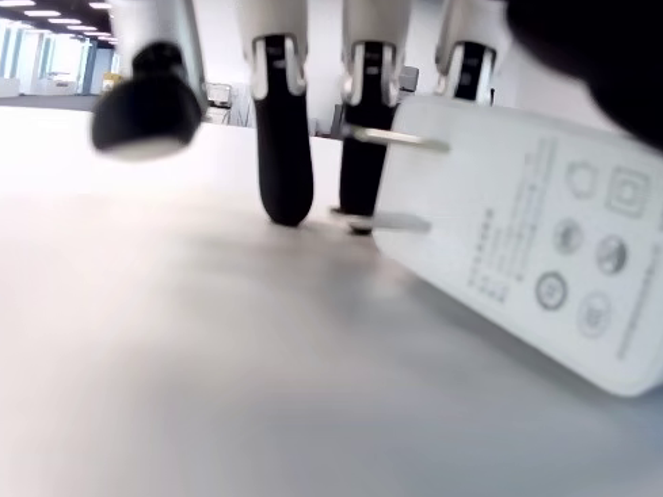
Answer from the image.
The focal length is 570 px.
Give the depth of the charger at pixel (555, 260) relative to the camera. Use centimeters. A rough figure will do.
~7 centimeters

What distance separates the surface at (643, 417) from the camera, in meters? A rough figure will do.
~0.06 meters

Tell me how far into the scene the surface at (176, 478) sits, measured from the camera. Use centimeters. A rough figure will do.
~4 centimeters

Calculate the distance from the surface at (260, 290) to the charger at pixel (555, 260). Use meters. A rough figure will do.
~0.04 meters

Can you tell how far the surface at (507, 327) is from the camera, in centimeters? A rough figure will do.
~8 centimeters

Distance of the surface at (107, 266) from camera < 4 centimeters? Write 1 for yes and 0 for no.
0

